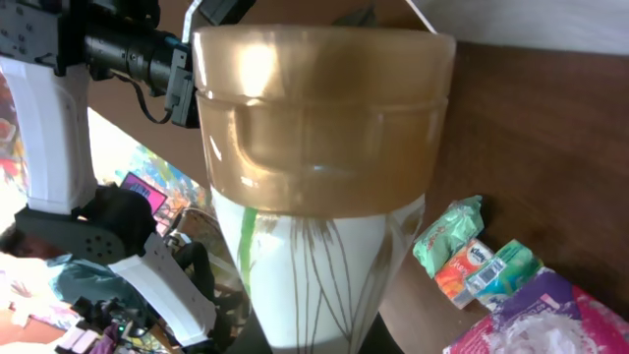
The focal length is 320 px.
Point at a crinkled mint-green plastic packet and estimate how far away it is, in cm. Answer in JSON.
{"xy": [459, 225], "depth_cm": 41.8}
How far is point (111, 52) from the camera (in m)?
0.307
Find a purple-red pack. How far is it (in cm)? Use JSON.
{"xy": [551, 320], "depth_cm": 25.9}
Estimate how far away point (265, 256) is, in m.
0.067
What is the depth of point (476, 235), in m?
0.416
